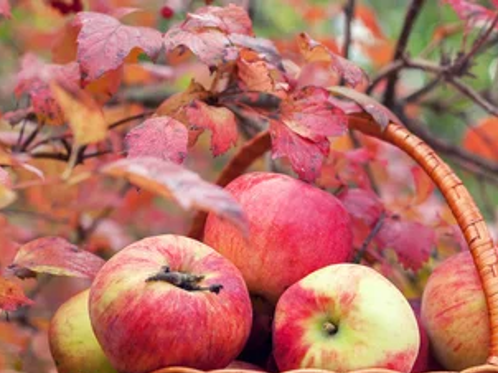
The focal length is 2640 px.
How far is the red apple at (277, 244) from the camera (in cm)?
139.5
